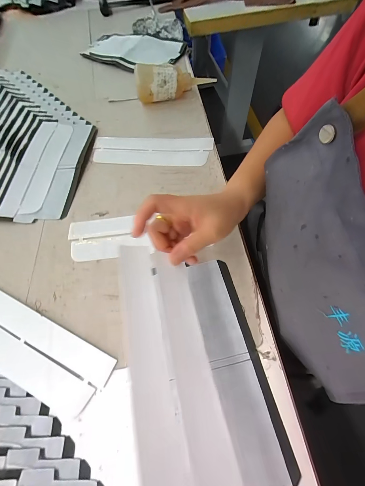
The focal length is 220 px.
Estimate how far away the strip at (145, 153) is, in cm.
40.6
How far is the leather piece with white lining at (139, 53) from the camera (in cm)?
56.9
